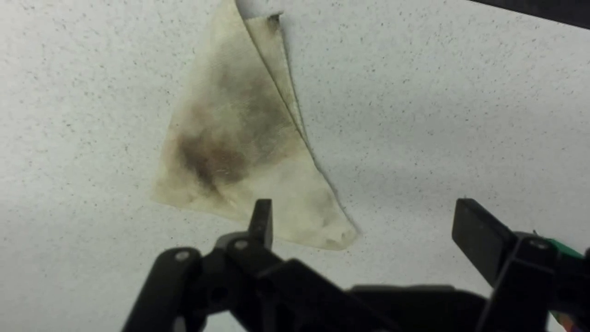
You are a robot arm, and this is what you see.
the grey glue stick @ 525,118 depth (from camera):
Can't see any grey glue stick.
